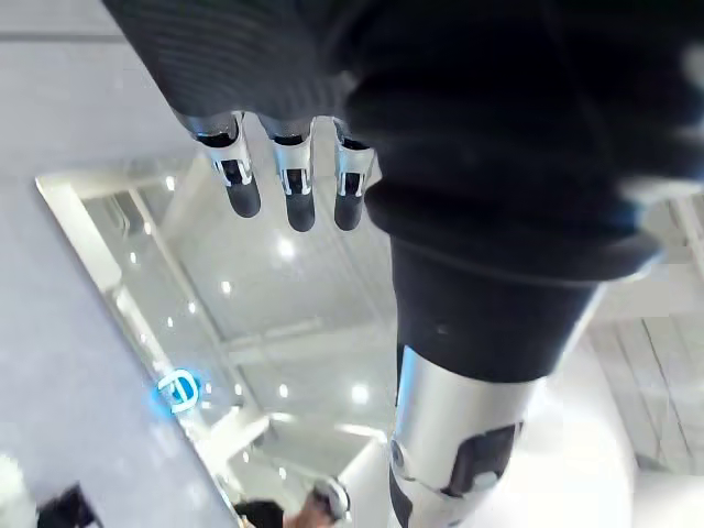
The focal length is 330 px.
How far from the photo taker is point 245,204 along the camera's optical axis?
0.582 ft

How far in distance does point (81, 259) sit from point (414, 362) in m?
0.542

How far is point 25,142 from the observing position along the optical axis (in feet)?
1.462

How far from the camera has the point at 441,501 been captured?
89 millimetres

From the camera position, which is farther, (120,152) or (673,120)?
(120,152)

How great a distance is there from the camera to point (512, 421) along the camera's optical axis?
7.0 centimetres

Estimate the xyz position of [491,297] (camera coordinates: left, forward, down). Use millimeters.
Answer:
(-24, 62, 4)

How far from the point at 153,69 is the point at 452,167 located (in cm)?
7.8

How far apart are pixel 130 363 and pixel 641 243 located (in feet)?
1.794

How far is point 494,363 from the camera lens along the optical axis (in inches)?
2.64

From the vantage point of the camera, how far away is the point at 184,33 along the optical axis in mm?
67

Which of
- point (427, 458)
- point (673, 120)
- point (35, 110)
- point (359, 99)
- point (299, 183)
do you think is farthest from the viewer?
point (35, 110)

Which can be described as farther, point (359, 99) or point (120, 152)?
point (120, 152)

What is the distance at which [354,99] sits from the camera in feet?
0.209

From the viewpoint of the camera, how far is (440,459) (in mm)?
84

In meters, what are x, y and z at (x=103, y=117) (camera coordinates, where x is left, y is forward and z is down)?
(0.408, 0.522, -0.250)

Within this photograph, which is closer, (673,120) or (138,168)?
(673,120)

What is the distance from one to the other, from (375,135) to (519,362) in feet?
0.171

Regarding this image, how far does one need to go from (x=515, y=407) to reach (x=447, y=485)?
35 mm

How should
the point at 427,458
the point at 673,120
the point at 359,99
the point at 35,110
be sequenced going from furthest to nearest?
the point at 35,110 > the point at 427,458 > the point at 359,99 > the point at 673,120

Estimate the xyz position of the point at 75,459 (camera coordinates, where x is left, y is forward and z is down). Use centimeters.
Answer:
(32.9, 37.7, 21.1)

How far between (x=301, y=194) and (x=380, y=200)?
0.118 meters

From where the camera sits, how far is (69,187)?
18.30 inches
